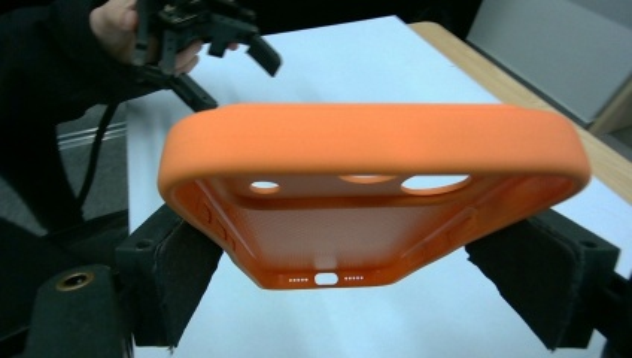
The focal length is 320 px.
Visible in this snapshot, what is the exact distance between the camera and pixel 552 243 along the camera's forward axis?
6.8cm

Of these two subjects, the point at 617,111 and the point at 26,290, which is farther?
the point at 617,111

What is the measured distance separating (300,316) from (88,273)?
22.6cm

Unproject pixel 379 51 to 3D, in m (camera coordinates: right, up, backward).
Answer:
(0.110, 0.219, -0.550)

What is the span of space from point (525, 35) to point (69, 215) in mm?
1719

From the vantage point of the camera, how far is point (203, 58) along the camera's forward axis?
515 mm

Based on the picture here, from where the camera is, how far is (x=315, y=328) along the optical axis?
0.850ft

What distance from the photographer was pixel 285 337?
0.833 feet

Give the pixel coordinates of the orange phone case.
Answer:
(373, 194)

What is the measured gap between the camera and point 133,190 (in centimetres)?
34.3

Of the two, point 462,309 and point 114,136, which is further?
point 114,136

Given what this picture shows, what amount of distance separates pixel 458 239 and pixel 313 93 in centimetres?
40.6

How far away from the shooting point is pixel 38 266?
308 millimetres

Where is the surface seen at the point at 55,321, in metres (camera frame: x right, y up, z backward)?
(-0.041, -0.023, -0.051)

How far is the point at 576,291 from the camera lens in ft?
0.212

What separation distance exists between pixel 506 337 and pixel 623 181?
291mm

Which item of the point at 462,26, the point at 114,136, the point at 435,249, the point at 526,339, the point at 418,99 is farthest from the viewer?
the point at 462,26

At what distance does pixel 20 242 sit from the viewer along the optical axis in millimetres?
323
